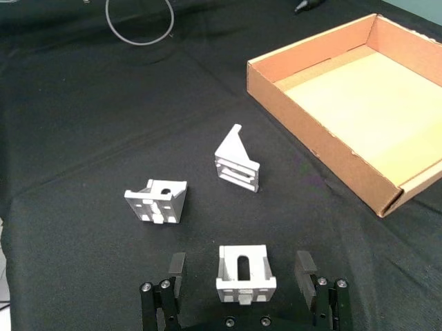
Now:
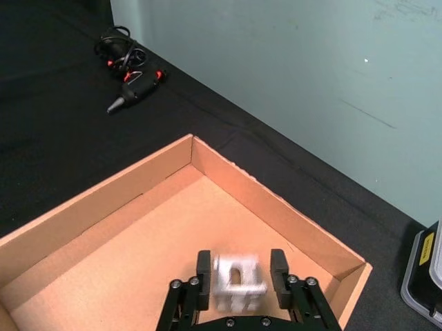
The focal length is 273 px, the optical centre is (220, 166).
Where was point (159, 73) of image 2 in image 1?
out of view
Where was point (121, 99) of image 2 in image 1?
[305, 2]
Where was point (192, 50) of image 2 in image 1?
out of view
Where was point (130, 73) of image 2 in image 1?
out of view
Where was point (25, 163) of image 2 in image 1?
[247, 38]
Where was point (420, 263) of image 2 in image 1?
out of view
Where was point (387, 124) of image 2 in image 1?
out of view
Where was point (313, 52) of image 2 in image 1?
out of view
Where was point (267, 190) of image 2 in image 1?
out of view
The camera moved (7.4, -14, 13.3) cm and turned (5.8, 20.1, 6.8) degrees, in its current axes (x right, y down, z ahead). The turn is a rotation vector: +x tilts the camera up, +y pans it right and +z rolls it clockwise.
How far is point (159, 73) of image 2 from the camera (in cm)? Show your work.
In image 1: out of view, so can't triangulate
Depth by eye ≈ 40.1 cm
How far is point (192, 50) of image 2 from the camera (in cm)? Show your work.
In image 1: out of view, so can't triangulate
Depth by eye ≈ 80.6 cm
